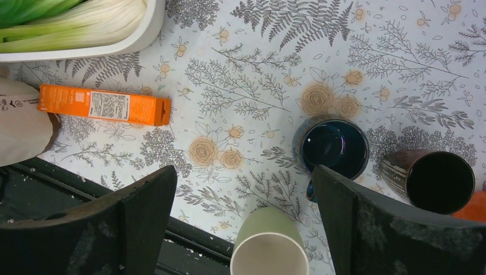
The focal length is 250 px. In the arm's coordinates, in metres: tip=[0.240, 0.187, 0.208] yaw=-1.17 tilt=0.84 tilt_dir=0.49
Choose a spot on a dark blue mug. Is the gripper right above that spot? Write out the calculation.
Dark blue mug: pixel (329, 141)
Going straight down, the gripper lands at: (259, 147)
Offset right in the image ≈ 0.094 m
Offset up in the image ≈ 0.008 m
Image right, in the arm's axes = (cos(yaw), sin(yaw)) = (cos(-1.17), sin(-1.17)) = (0.390, -0.921)
Image up, in the arm's axes = (-sin(yaw), cos(yaw)) = (0.921, 0.390)
Move = offset right × image right + offset up × image up = 0.094 × (0.390, -0.921) + 0.008 × (0.921, 0.390) = (0.044, -0.083) m
Goal = tip + move = (0.240, 0.187) + (0.044, -0.083) = (0.284, 0.104) m
Distance to move = √(0.044² + (-0.083)²) = 0.094 m
Lined up (within 0.02 m)? 0.094 ≥ 0.02, so no
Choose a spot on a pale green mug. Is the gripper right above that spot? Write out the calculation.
Pale green mug: pixel (269, 252)
Going straight down, the gripper lands at: (259, 147)
Offset right in the image ≈ 0.013 m
Offset up in the image ≈ -0.136 m
Image right, in the arm's axes = (cos(yaw), sin(yaw)) = (cos(-1.17), sin(-1.17)) = (0.390, -0.921)
Image up, in the arm's axes = (-sin(yaw), cos(yaw)) = (0.921, 0.390)
Move = offset right × image right + offset up × image up = 0.013 × (0.390, -0.921) + (-0.136) × (0.921, 0.390) = (-0.120, -0.065) m
Goal = tip + move = (0.240, 0.187) + (-0.120, -0.065) = (0.120, 0.122) m
Distance to move = √((-0.120)² + (-0.065)²) = 0.136 m
Lined up (within 0.02 m)? 0.136 ≥ 0.02, so no
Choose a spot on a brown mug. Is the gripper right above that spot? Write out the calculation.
Brown mug: pixel (429, 175)
Going straight down, the gripper lands at: (259, 147)
Offset right in the image ≈ 0.207 m
Offset up in the image ≈ -0.031 m
Image right, in the arm's axes = (cos(yaw), sin(yaw)) = (cos(-1.17), sin(-1.17)) = (0.390, -0.921)
Image up, in the arm's axes = (-sin(yaw), cos(yaw)) = (0.921, 0.390)
Move = offset right × image right + offset up × image up = 0.207 × (0.390, -0.921) + (-0.031) × (0.921, 0.390) = (0.052, -0.203) m
Goal = tip + move = (0.240, 0.187) + (0.052, -0.203) = (0.292, -0.016) m
Distance to move = √(0.052² + (-0.203)²) = 0.210 m
Lined up (within 0.02 m)? 0.210 ≥ 0.02, so no
